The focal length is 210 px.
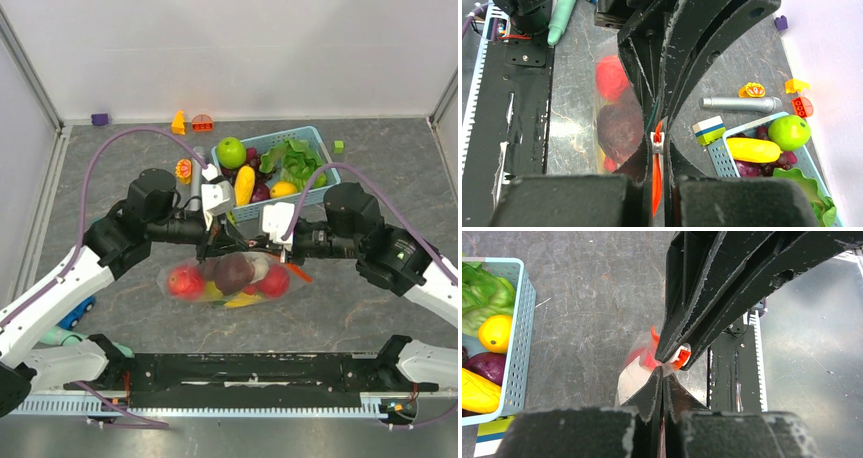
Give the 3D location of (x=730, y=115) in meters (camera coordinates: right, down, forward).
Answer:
(0.181, 0.004, 0.538)

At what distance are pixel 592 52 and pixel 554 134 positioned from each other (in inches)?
8.02

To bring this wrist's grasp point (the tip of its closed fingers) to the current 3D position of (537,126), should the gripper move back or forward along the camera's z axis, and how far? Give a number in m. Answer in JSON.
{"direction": "forward", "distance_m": 0.237}

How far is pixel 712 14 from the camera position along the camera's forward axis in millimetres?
91

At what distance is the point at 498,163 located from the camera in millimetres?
346

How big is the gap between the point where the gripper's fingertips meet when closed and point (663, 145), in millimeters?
35

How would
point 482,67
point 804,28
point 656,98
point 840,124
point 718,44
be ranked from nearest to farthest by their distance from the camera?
point 718,44 → point 656,98 → point 482,67 → point 840,124 → point 804,28

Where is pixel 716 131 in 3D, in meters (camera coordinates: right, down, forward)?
(0.126, 0.039, 0.471)

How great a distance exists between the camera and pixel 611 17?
14.1 centimetres

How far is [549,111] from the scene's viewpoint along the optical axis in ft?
1.33

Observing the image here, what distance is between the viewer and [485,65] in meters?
0.39

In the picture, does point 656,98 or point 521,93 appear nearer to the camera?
point 656,98

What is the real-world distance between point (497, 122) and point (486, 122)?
0.057 ft

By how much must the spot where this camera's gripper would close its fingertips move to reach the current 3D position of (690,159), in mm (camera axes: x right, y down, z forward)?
(67, 86, 314)

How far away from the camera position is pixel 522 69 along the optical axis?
1.336 feet

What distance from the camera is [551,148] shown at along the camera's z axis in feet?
1.26

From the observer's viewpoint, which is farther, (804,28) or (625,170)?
(804,28)

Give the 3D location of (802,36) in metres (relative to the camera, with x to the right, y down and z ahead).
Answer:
(0.463, -0.258, 0.669)

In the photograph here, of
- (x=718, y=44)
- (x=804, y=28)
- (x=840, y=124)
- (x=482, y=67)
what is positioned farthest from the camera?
(x=804, y=28)

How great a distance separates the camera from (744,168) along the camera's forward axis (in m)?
0.43

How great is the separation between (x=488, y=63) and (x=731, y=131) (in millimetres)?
496

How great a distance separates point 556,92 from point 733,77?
0.46 meters

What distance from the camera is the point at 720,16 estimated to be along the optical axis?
98mm

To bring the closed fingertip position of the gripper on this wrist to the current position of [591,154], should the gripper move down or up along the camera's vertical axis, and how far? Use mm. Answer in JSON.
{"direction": "down", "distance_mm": 63}

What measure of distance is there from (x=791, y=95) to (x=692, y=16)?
673 mm

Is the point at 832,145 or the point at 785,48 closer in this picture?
the point at 832,145

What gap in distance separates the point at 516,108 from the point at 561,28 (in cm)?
19.4
